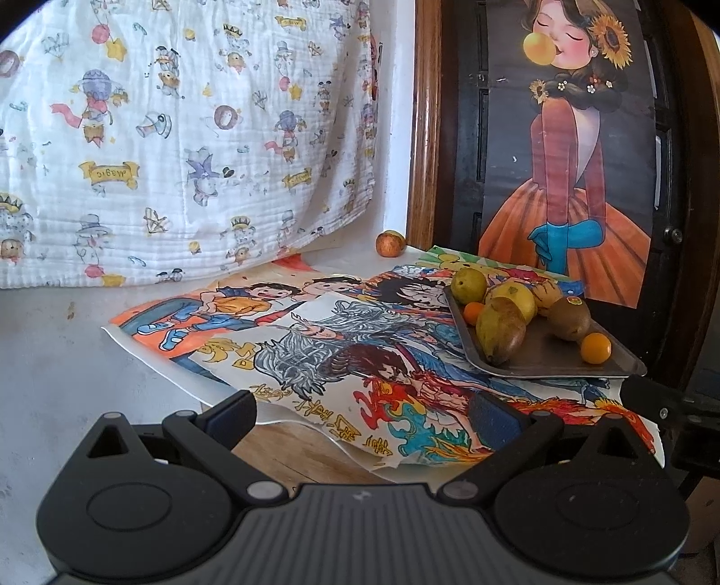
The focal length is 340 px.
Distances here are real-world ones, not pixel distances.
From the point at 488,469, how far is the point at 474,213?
1.047 m

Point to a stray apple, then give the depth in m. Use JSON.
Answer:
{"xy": [390, 243], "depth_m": 0.776}

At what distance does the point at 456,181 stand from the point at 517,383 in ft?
2.920

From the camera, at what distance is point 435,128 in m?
0.767

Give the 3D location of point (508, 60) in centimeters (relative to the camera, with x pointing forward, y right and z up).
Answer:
(77.7, 47.6, 81.6)

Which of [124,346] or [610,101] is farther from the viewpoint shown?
[610,101]

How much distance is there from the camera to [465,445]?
7.43 inches

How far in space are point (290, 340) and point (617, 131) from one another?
3.694ft

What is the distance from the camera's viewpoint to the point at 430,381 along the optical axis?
25.7 cm

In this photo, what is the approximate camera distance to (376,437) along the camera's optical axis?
18.5cm

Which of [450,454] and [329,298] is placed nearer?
[450,454]

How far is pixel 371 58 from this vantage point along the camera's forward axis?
0.618 metres

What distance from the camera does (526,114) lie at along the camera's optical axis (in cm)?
82.0

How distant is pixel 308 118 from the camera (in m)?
0.479

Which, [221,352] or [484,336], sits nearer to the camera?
[221,352]

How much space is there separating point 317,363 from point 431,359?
4.02 inches

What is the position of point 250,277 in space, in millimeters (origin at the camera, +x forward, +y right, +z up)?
(498, -174, 53)

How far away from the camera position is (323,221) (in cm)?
61.0

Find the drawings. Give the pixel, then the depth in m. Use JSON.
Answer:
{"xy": [315, 342], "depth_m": 0.311}

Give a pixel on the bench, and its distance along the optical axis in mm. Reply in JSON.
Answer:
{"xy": [308, 454], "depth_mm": 183}
